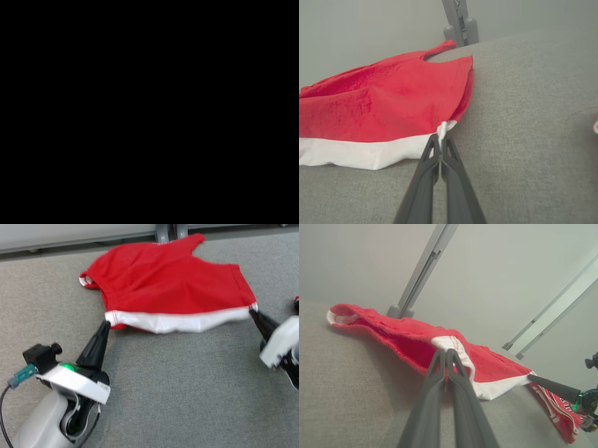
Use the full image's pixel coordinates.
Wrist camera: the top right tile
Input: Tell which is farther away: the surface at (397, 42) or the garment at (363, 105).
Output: surface at (397, 42)
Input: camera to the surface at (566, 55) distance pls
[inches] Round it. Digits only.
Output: 7
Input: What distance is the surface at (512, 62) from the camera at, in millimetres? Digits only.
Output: 201
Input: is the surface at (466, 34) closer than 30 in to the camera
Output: Yep
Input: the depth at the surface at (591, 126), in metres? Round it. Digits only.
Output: 0.13
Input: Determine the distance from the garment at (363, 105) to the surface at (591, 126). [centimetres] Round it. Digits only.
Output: 23
